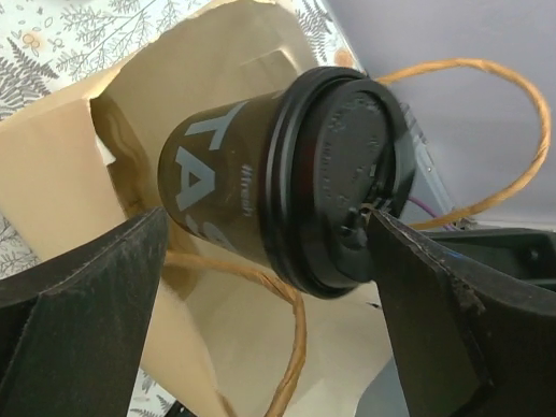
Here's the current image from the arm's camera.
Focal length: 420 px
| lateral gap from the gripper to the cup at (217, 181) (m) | left 0.02 |
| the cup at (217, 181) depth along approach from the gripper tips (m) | 0.02 |
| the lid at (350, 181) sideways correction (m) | right 0.03 |
